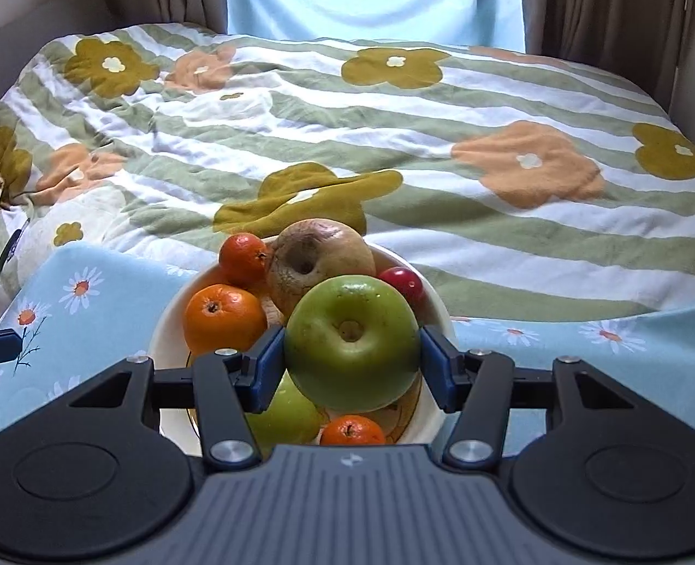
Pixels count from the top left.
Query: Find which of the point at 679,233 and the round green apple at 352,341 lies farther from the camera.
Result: It's the point at 679,233.
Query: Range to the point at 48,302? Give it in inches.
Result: 12.7 inches or so.
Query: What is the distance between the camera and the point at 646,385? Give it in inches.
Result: Its depth is about 9.0 inches.
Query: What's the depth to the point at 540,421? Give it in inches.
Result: Approximately 8.5 inches.
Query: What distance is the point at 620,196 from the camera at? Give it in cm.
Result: Around 57.9 centimetres.
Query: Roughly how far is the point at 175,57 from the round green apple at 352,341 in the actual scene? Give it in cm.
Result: roughly 133.1 centimetres
